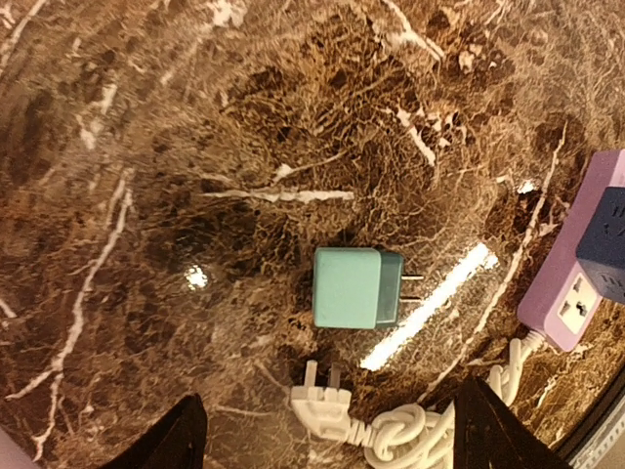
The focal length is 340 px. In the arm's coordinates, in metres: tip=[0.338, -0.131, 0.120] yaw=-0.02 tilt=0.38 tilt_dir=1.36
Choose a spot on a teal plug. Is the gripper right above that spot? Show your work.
Teal plug: pixel (356, 283)
Going straight down, the gripper lands at: (298, 320)
Error right in the image ≈ 0.029 m
Error up in the image ≈ 0.026 m
Image right, in the arm's axes = (cos(yaw), sin(yaw)) = (cos(-0.02), sin(-0.02)) = (1.000, -0.020)
Image up, in the arm's axes = (-sin(yaw), cos(yaw)) = (0.020, 1.000)
Move = error right × image right + error up × image up = 0.029 × (1.000, -0.020) + 0.026 × (0.020, 1.000) = (0.030, 0.025) m
New position = tip + move = (0.338, -0.131) + (0.030, 0.025) = (0.368, -0.106) m
Distance to move = √(0.030² + 0.025²) = 0.039 m
Lined up (within 0.02 m)? 0.039 ≥ 0.02, so no
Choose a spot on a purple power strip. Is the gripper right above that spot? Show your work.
Purple power strip: pixel (543, 300)
Going straight down, the gripper lands at: (298, 320)
Error right in the image ≈ 0.162 m
Error up in the image ≈ 0.003 m
Image right, in the arm's axes = (cos(yaw), sin(yaw)) = (cos(-0.02), sin(-0.02)) = (1.000, -0.020)
Image up, in the arm's axes = (-sin(yaw), cos(yaw)) = (0.020, 1.000)
Move = error right × image right + error up × image up = 0.162 × (1.000, -0.020) + 0.003 × (0.020, 1.000) = (0.162, 0.000) m
New position = tip + move = (0.338, -0.131) + (0.162, 0.000) = (0.500, -0.131) m
Distance to move = √(0.162² + 0.000²) = 0.162 m
Lined up (within 0.02 m)? 0.162 ≥ 0.02, so no
